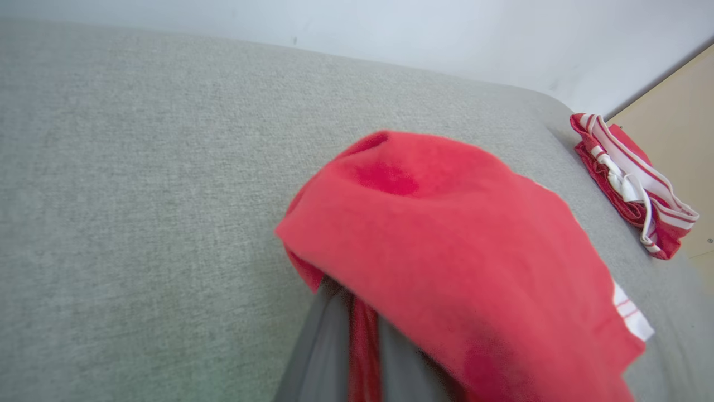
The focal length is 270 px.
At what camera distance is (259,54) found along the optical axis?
22.5 centimetres

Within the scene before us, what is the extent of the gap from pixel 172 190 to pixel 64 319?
0.202 ft

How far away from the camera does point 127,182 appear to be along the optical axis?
4.86 inches

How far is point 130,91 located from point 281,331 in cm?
15.8

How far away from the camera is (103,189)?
0.118 metres

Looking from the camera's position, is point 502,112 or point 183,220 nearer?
point 183,220

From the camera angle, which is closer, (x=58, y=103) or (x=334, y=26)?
(x=58, y=103)

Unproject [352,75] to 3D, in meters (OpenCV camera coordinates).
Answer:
(-0.003, -0.108, 0.256)

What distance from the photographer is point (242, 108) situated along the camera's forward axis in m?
0.177

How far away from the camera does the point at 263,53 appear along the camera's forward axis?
0.227 meters

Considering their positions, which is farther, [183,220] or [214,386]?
[183,220]

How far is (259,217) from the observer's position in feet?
0.446

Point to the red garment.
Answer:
[445,250]

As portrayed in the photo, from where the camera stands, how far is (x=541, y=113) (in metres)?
0.395

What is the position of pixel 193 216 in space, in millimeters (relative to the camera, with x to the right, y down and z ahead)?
(-74, 12, 125)

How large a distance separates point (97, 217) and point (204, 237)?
43 millimetres

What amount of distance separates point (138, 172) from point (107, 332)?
0.070 meters

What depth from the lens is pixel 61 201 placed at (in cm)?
11.0
